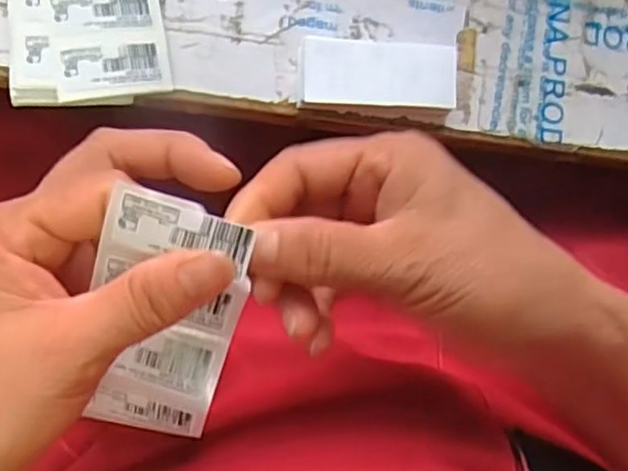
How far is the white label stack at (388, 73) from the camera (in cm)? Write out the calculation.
Edge pixels: (300, 71), (456, 77)
True size ≈ 7.7 cm
Size in pixels = √((456 - 300)² + (77 - 71)²) = 156 px
Focal length ≈ 640 px
Distance from the camera = focal length × true size / size in pixels = 640 × 7.7 / 156 = 31.6 cm
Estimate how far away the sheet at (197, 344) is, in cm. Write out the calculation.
Edge pixels: (187, 200), (140, 429)
True size ≈ 8.0 cm
Size in pixels = √((187 - 140)² + (429 - 200)²) = 234 px
Distance from the camera = focal length × true size / size in pixels = 640 × 8.0 / 234 = 21.9 cm
